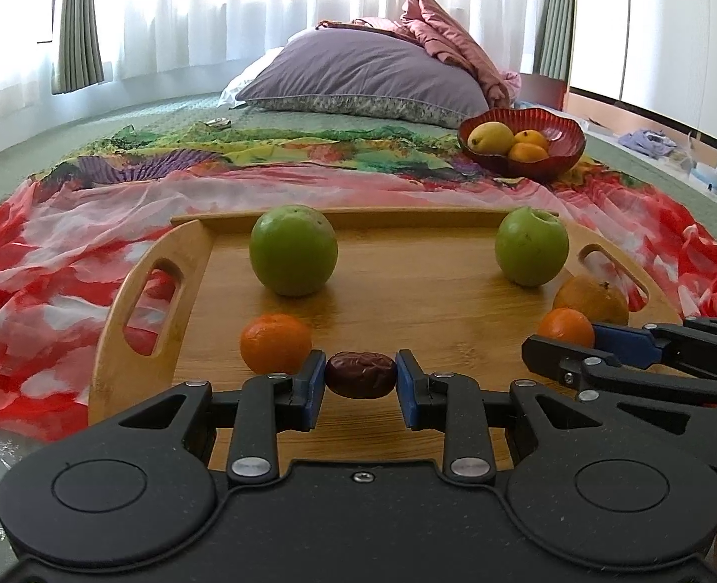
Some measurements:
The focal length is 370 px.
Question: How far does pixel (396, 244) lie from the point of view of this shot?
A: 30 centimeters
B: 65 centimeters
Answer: A

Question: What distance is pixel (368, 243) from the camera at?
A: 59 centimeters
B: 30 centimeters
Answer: B

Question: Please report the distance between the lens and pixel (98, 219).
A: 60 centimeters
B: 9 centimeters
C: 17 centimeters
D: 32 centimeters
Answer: D

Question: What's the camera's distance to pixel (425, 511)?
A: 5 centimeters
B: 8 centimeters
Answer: A

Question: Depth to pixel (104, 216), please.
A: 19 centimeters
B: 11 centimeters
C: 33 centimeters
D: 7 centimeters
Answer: C

